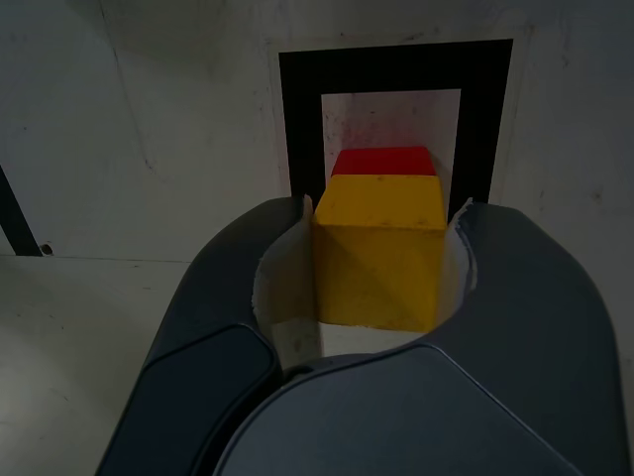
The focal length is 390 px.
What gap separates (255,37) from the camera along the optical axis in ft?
0.552

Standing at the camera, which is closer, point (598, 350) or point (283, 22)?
point (598, 350)

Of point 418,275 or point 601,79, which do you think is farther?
point 601,79

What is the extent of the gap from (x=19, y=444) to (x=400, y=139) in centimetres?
44.1

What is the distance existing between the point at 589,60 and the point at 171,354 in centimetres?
18.5

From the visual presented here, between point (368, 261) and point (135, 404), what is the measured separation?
69 millimetres

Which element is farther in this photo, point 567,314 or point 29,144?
point 29,144

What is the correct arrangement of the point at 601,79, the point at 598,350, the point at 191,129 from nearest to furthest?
1. the point at 598,350
2. the point at 601,79
3. the point at 191,129

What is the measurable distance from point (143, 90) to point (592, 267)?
9.50 inches

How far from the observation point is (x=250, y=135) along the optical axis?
189 millimetres

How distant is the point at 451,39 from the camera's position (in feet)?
0.517

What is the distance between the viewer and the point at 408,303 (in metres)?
0.113

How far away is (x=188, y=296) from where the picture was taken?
0.267 feet

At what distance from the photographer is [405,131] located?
0.582 feet

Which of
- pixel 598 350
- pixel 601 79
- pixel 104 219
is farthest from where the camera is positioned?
pixel 104 219

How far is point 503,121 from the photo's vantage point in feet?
0.555

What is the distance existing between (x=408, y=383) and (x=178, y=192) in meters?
0.182

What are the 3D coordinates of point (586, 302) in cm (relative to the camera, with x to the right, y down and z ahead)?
(4.8, 1.1, 6.8)

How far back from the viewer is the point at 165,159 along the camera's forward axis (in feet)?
0.663

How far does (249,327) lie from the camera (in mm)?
73

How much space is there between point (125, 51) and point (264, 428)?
0.616 ft

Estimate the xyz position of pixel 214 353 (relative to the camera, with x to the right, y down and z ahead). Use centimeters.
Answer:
(-1.8, 2.1, 6.9)

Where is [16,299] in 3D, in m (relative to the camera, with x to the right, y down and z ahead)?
(-0.211, 0.043, 0.271)
